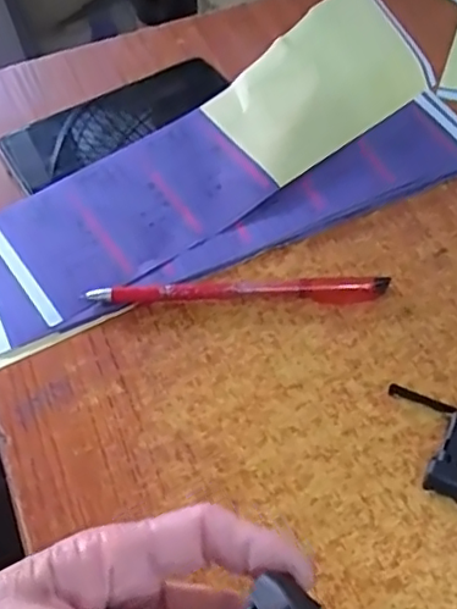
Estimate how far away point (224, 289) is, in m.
0.398
